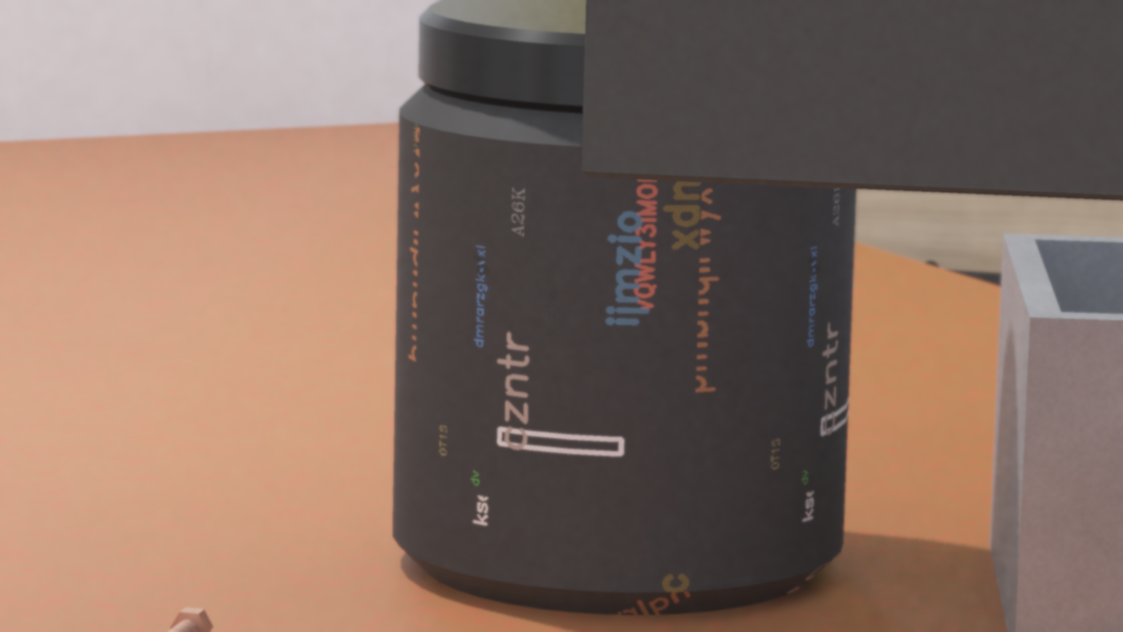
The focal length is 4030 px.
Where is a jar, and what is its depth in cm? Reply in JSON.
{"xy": [604, 347], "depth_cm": 74.2}
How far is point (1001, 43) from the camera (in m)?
0.550
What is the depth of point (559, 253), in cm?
74.0
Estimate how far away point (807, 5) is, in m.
0.552
